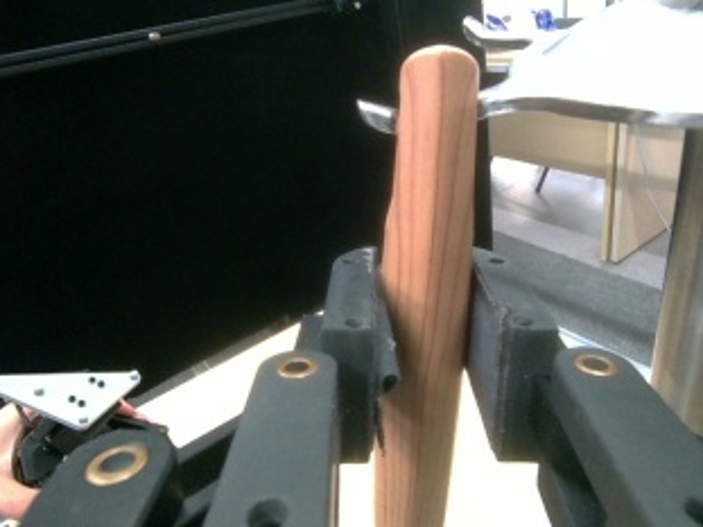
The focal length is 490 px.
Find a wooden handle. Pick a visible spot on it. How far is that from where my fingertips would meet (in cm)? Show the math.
Where the fingertips would meet: pixel (413, 283), depth ≈ 11.2 cm
Wooden handle: pixel (430, 225), depth ≈ 8.4 cm
Forward = object depth − fingertip depth = 8.4 − 11.2 = -2.8 cm
Right of the fingertips ≈ 0.1 cm
Down from the fingertips ≈ -1.2 cm
Total distance = √(forward² + right² + down²) = √((-2.8)² + 0.1² + (-1.2)²) = 3.0 cm
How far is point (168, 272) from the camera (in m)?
1.313
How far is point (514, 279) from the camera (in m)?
0.091
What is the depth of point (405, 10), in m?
1.290
